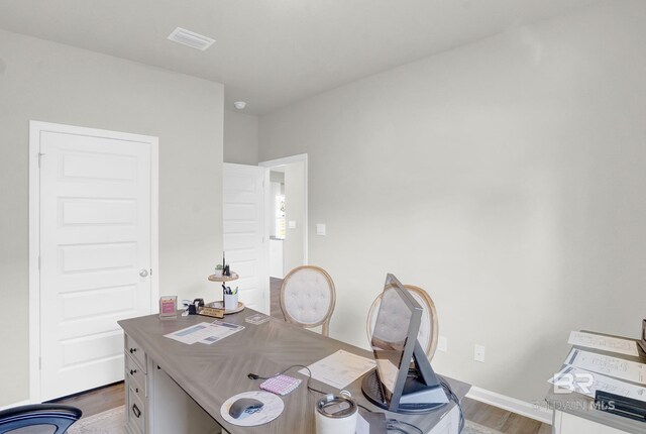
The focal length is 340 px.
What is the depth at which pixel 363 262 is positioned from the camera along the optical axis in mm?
3412

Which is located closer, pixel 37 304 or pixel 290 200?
pixel 37 304

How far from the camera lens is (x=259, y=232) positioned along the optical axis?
458cm

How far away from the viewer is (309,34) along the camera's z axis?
2559 mm

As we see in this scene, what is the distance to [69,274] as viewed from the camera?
8.95ft

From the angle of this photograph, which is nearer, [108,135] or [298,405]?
[298,405]

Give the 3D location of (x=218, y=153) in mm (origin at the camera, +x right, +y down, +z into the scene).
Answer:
(-1085, -655, 3547)

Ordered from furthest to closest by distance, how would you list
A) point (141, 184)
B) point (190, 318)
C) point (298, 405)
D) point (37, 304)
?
point (141, 184) > point (37, 304) > point (190, 318) > point (298, 405)

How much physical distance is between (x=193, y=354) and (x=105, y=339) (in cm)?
188

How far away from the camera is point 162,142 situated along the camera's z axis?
10.4ft

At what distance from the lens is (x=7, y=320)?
2.47m

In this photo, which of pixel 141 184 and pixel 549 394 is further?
pixel 141 184

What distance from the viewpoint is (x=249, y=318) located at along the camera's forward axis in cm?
209

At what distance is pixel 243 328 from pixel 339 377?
29.3 inches

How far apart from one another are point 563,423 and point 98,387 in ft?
10.7

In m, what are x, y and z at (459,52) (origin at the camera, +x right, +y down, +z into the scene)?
(1.09, -1.31, 2.73)

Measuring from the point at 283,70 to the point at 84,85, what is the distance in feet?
5.43

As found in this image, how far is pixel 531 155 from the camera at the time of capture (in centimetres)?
238

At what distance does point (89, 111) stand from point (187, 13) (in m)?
1.24

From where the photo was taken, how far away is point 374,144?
3.33 metres

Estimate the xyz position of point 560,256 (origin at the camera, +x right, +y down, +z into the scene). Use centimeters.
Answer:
(158, 26, 226)

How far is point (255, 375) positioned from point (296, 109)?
3.41 metres

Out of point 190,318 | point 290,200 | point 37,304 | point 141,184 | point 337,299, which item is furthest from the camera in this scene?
point 290,200
